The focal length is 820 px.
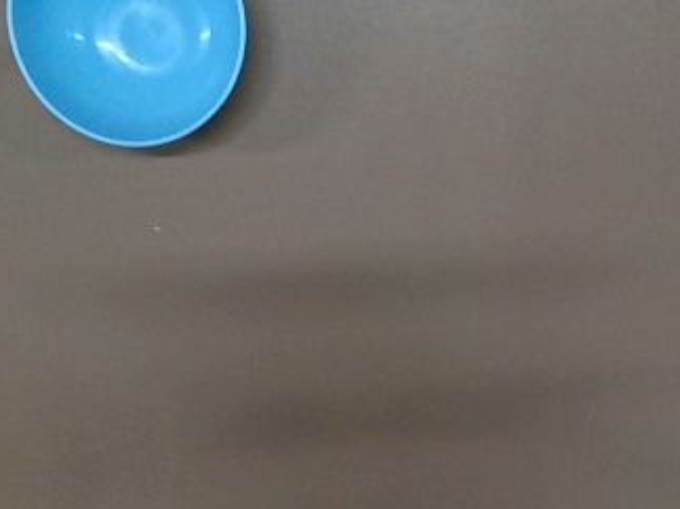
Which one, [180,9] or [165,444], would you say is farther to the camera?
[165,444]

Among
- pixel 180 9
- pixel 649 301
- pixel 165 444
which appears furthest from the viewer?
pixel 165 444

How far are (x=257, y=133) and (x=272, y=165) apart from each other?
22 mm

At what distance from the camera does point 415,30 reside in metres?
0.52

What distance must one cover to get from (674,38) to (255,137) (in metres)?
0.27

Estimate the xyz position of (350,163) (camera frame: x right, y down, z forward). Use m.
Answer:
(0.008, -0.059, 0.542)

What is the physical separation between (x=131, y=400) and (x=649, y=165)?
1.283 ft

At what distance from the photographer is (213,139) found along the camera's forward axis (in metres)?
0.54

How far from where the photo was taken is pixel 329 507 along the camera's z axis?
23.34 inches

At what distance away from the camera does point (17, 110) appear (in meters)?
0.54

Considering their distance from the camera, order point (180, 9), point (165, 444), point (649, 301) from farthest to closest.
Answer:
point (165, 444) > point (649, 301) > point (180, 9)

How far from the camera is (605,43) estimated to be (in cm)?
52.1

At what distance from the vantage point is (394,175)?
0.54 meters

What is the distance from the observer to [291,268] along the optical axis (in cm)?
55.8

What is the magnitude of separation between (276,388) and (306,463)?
2.45 inches

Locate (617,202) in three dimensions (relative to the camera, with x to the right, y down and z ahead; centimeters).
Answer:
(18.6, -3.4, 54.0)

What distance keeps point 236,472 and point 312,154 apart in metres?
0.24

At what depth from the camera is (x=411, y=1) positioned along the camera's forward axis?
521mm

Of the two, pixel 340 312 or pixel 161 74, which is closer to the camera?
pixel 161 74

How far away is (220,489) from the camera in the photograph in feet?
1.95

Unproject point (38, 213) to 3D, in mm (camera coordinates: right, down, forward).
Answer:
(-199, -26, 557)

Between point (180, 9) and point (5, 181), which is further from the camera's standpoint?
point (5, 181)

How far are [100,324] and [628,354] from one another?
0.37m
